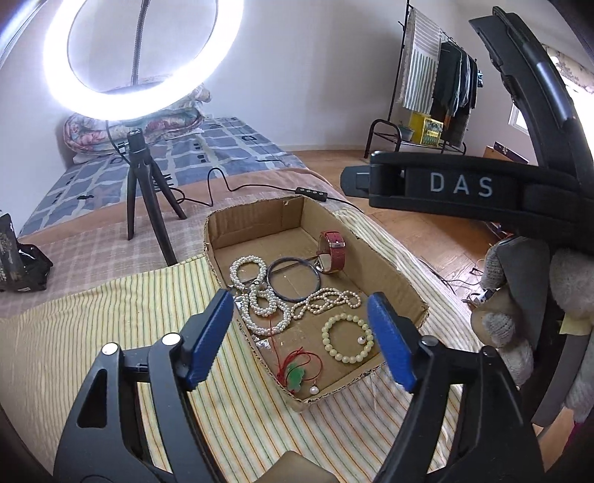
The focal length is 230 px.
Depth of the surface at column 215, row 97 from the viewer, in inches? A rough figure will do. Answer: About 50 inches
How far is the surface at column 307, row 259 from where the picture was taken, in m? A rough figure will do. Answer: About 0.33 meters
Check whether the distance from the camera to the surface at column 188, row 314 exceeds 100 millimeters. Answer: Yes
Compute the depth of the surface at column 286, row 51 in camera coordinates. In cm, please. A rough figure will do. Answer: About 124 centimeters
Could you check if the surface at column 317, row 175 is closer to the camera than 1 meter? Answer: Yes
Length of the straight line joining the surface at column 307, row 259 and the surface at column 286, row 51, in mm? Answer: About 1612 millimeters
